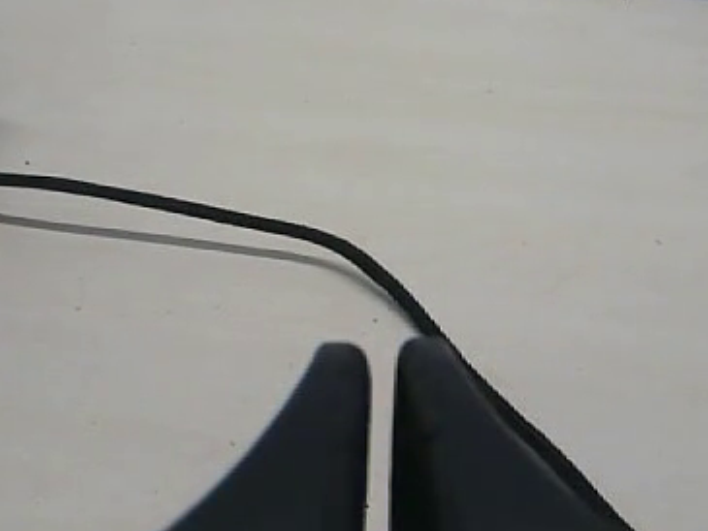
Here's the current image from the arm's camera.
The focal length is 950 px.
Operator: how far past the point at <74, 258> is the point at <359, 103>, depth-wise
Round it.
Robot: 0.12 metres
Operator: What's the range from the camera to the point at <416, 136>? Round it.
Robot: 0.52 metres
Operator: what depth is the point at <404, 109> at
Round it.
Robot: 0.55 metres
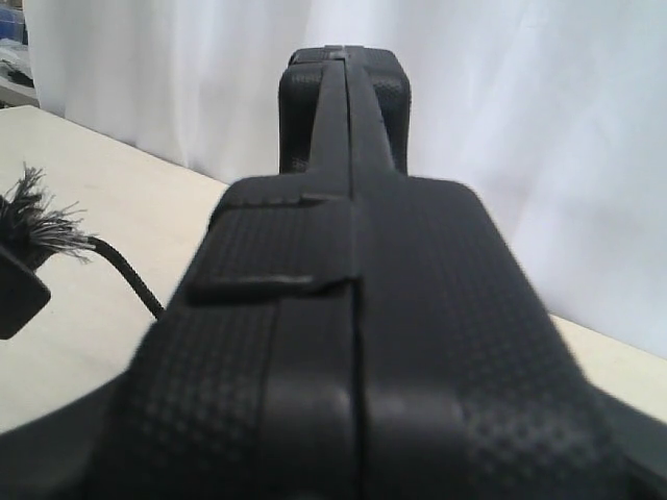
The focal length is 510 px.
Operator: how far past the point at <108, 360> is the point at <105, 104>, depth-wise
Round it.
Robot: 0.33 metres
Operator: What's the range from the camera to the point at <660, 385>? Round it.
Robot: 0.44 metres
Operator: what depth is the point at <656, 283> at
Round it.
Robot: 0.47 metres
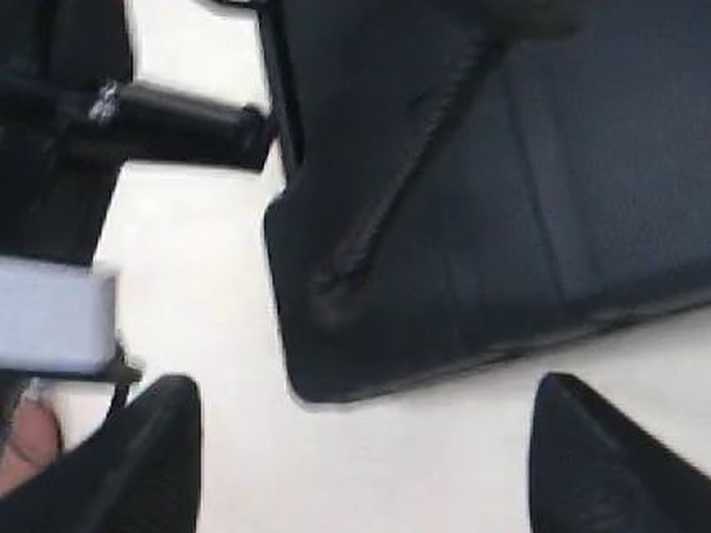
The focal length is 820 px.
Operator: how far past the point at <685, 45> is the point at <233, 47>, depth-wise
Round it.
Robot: 0.27 metres
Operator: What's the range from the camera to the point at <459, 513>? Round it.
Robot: 0.31 metres
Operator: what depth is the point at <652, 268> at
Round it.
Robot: 0.19 metres
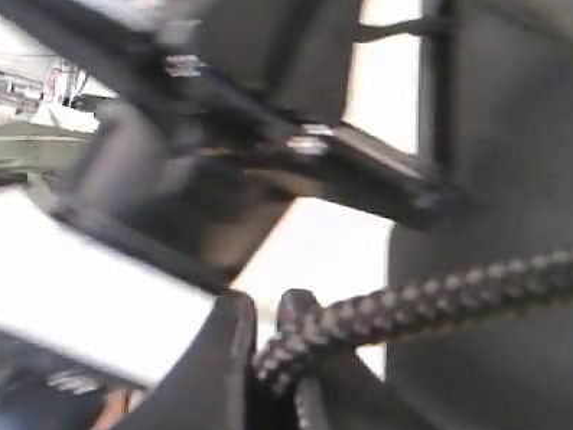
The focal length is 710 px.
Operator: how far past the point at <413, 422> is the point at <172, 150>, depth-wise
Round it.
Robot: 0.10 metres
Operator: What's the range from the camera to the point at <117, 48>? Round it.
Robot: 0.17 metres
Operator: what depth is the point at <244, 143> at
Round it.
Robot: 0.19 metres
